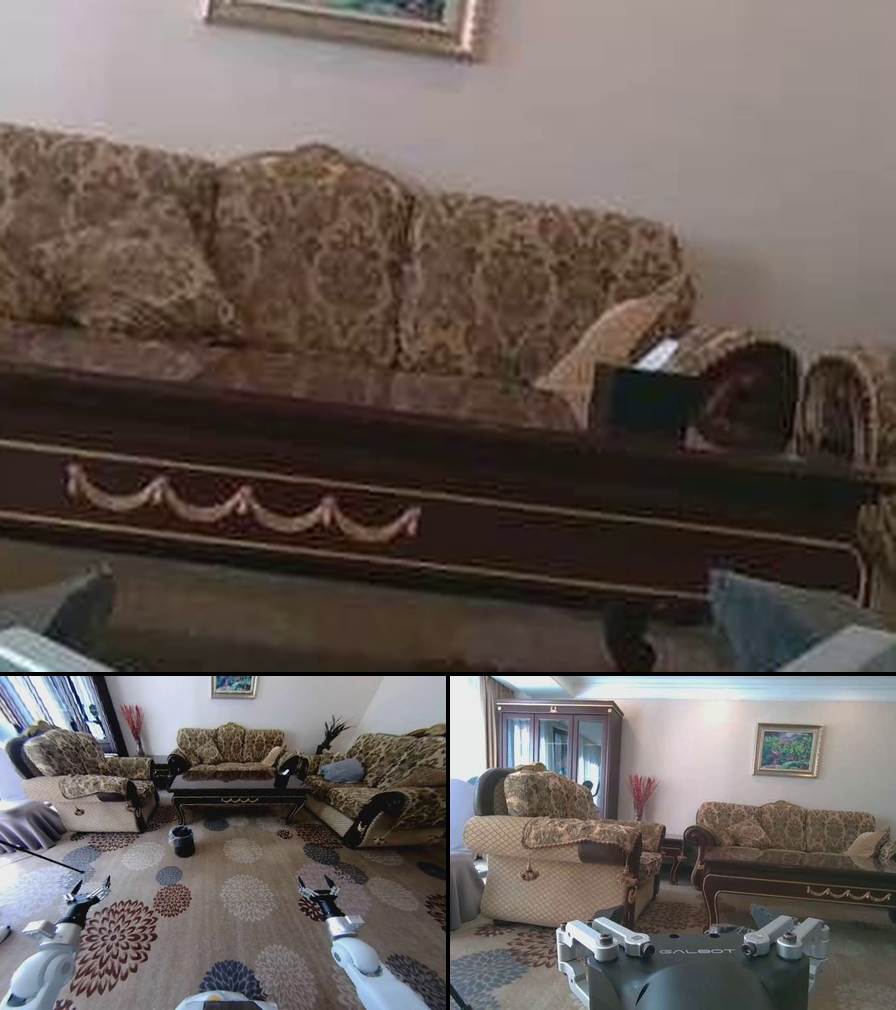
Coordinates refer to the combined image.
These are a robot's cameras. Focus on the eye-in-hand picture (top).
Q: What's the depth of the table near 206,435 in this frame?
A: Around 155.1 centimetres.
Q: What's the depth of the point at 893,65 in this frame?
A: Around 376.3 centimetres.
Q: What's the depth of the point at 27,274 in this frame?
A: Around 287.5 centimetres.
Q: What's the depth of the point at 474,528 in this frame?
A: Around 160.3 centimetres.
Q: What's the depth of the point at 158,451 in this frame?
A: Around 154.5 centimetres.
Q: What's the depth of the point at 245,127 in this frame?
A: Around 353.0 centimetres.
